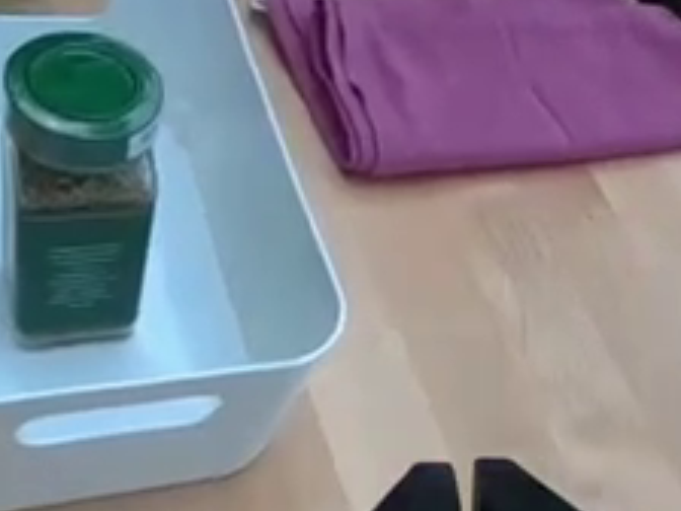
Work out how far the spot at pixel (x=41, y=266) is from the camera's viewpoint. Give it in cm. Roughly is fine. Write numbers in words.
thirty-two centimetres

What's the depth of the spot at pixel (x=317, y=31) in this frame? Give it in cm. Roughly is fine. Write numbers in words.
forty-eight centimetres

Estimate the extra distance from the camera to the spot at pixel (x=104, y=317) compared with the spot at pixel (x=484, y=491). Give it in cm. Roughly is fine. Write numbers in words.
twenty-five centimetres

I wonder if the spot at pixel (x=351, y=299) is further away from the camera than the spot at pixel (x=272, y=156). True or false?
true

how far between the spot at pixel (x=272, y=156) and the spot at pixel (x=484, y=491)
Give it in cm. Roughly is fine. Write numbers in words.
twenty-six centimetres

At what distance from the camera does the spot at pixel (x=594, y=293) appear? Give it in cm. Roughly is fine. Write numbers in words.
forty-five centimetres

